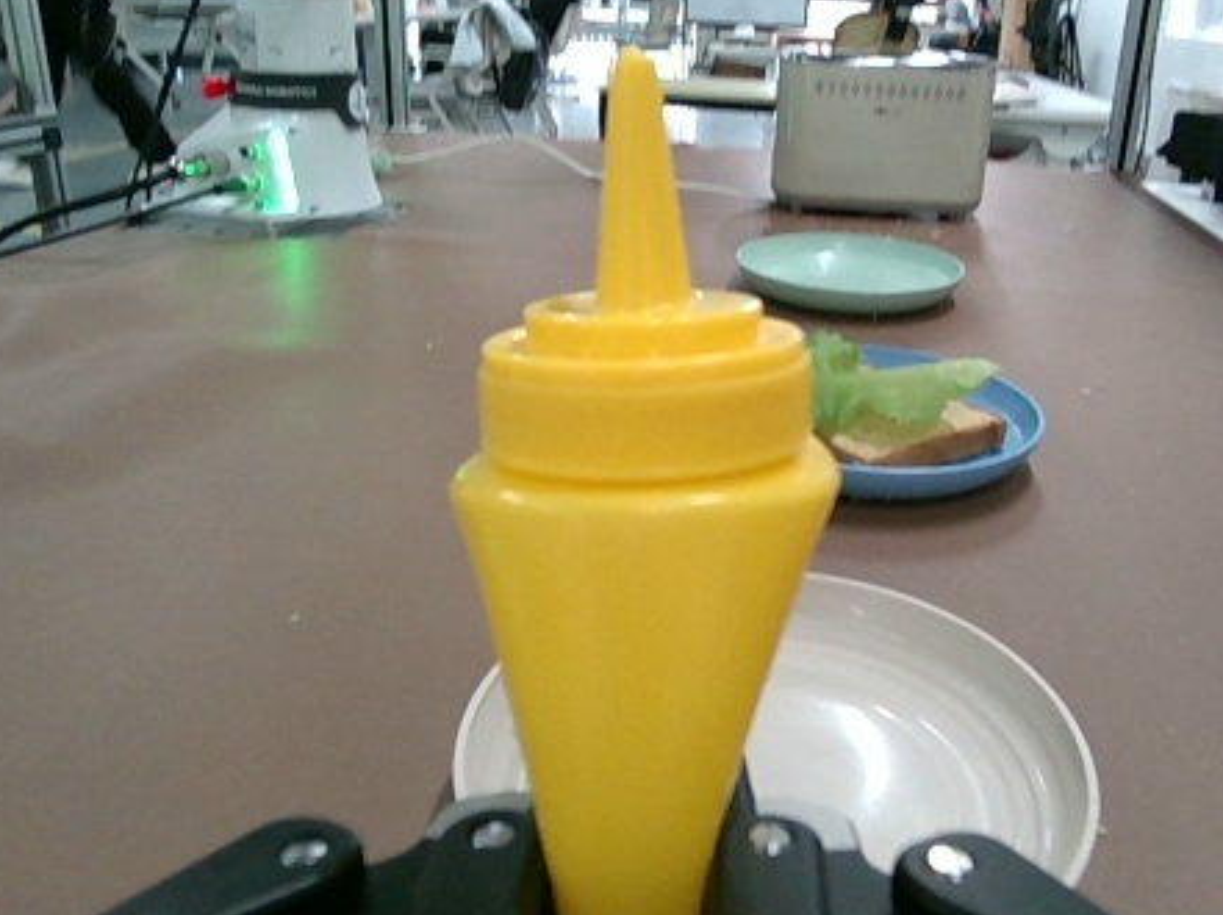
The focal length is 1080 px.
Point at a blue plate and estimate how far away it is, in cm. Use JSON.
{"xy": [941, 478], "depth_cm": 53.6}
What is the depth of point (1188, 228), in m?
1.309
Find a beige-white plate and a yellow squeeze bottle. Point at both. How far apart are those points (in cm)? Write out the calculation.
Beige-white plate: pixel (905, 719), depth ≈ 37.8 cm
Yellow squeeze bottle: pixel (644, 497), depth ≈ 10.2 cm
Difference across the image ≈ 13.0 cm
Depth difference = 37.8 - 10.2 = 27.6 cm
Straight-line distance = √(difference across the image² + depth difference²) = √(13.0² + 27.6²) = 30.5 cm
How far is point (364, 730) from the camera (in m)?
0.368
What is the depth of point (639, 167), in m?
0.114
